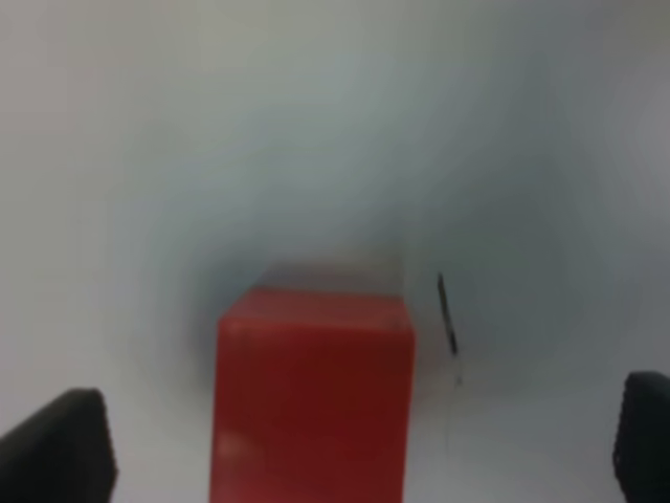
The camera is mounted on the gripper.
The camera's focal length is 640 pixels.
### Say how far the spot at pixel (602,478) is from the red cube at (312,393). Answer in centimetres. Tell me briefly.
Around 9.1 centimeters.

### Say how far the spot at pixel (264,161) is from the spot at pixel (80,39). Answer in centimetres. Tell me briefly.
Around 5.5 centimeters.

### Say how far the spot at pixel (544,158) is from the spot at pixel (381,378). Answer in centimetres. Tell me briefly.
Around 7.5 centimeters.

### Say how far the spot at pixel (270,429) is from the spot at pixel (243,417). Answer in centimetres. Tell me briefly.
Around 0.6 centimeters.

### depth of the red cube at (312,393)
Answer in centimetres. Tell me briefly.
Depth: 12.5 centimeters.

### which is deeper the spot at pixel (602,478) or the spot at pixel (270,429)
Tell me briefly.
The spot at pixel (602,478), it's more distant.

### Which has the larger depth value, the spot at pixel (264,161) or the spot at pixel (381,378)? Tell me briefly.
The spot at pixel (264,161) is farther.

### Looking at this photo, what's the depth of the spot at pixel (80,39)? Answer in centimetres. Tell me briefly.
16.3 centimeters.

